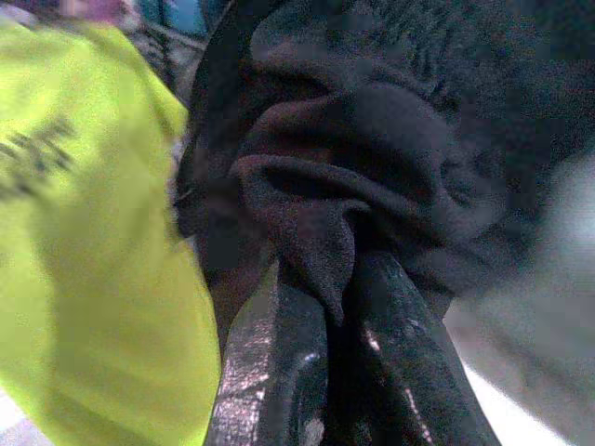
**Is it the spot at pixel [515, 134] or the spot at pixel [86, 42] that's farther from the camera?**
spot at pixel [86, 42]

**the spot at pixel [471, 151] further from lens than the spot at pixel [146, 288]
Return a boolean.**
False

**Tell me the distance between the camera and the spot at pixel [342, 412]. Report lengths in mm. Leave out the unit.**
65

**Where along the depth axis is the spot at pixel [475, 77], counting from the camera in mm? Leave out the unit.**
101

